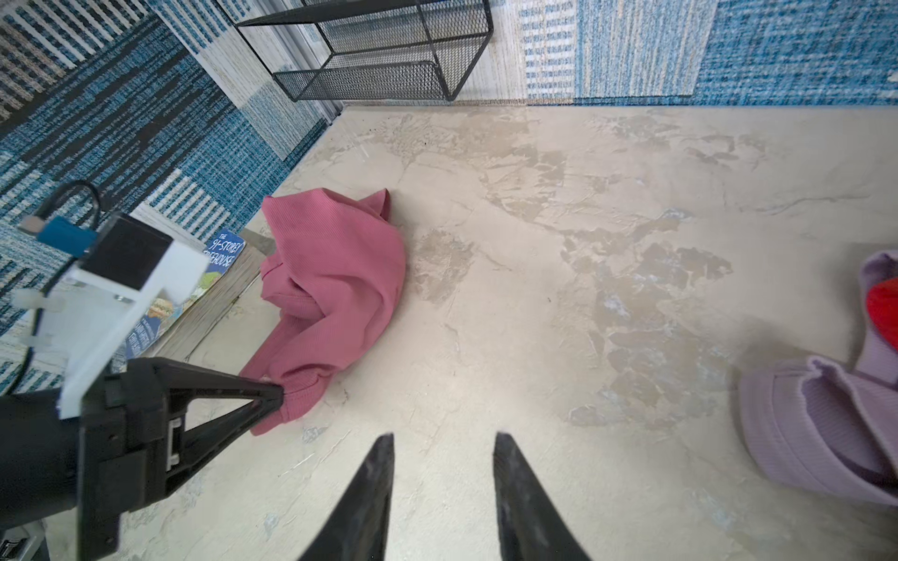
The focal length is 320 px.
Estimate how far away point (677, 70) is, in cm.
35.1
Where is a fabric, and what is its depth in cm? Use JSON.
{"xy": [818, 413], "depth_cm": 16.4}
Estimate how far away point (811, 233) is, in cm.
24.0
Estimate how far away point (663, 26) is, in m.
0.33
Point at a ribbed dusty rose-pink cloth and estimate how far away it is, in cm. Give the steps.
Location: (335, 269)
Edge pixels: (311, 407), (339, 194)
Apparent span = √((339 - 311)² + (407 - 194)²) = 215 px
Real span ≈ 18.6 cm
Distance from the camera = focal length · real span / apparent span = 320 · 18.6 / 215 = 27.7 cm
